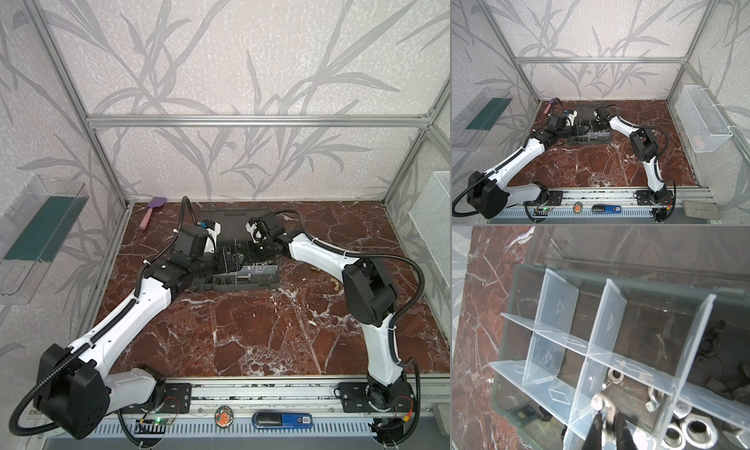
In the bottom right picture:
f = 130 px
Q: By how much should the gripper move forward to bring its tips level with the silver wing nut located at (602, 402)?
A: 11 mm
